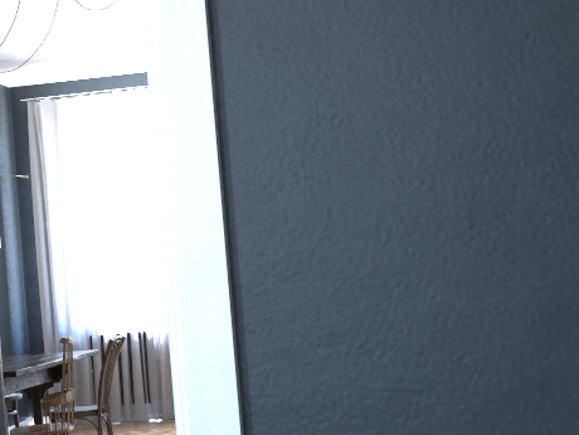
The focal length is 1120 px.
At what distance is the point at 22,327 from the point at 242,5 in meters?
8.14

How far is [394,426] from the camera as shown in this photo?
1614 millimetres

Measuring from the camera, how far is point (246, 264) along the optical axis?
5.40ft

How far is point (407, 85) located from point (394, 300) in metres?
0.31

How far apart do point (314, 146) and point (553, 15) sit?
39 cm

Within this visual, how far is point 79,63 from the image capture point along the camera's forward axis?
9.20 meters

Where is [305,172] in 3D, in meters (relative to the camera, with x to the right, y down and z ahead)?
(0.02, -0.07, 1.64)

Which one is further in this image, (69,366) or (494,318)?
(69,366)

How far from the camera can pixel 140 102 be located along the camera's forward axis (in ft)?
30.5

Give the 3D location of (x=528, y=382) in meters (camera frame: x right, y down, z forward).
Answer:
(0.34, 0.23, 1.60)

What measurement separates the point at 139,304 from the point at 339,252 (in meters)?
7.80

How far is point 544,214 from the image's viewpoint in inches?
63.4

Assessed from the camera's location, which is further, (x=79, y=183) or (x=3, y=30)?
(x=79, y=183)

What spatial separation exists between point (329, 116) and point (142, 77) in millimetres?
8064

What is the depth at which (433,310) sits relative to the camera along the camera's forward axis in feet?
5.31

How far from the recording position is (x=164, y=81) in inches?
64.6

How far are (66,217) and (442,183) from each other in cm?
805

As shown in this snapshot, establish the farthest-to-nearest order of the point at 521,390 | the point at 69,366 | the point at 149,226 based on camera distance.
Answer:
the point at 149,226
the point at 69,366
the point at 521,390

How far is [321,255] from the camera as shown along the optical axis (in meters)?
1.64

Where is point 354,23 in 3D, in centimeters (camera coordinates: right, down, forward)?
(9, -28, 165)

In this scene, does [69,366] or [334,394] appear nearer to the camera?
[334,394]

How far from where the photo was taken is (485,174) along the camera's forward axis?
162cm

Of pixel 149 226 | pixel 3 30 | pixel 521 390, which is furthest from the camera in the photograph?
pixel 149 226
